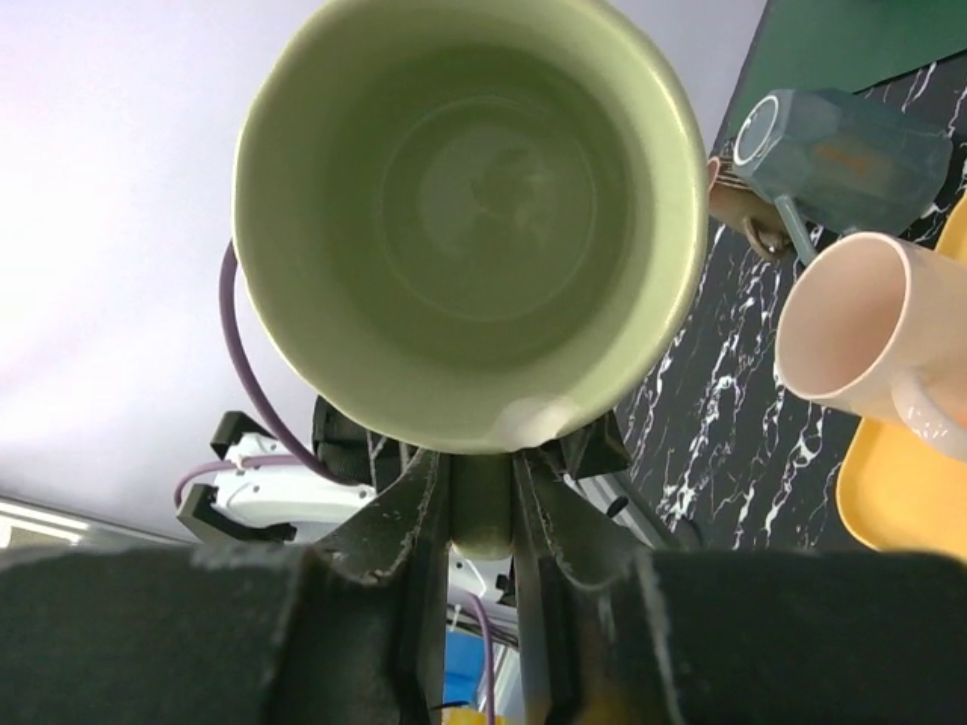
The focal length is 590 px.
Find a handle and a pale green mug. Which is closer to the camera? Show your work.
Handle: at (917, 408), depth ≈ 24.1 cm
Pale green mug: at (469, 200), depth ≈ 14.9 cm
Comparison: 14.9 < 24.1
Closer to the camera: pale green mug
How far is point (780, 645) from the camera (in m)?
0.03
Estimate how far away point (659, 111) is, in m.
0.10
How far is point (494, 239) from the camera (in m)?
0.15
